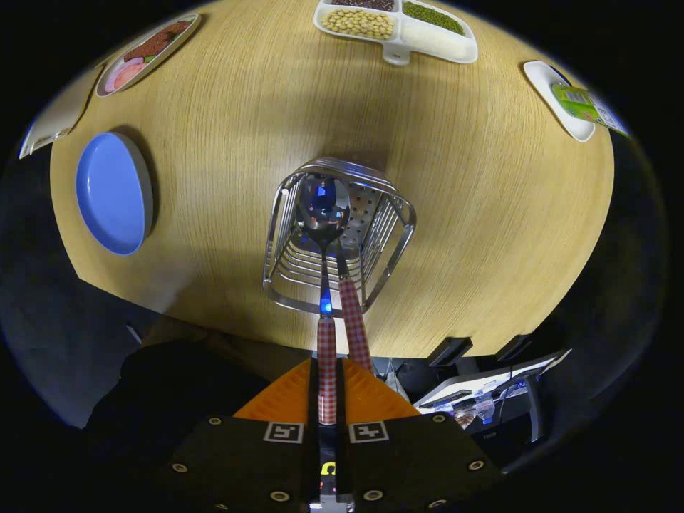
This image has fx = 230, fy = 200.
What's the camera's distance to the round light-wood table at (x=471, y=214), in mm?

Approximately 203 mm

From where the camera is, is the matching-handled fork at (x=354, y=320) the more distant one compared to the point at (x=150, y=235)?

No

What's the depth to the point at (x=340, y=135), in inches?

Approximately 6.8 in

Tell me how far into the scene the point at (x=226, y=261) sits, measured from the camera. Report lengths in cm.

Approximately 25.6 cm

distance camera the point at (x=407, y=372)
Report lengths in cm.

Approximately 72.5 cm

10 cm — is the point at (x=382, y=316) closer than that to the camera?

No

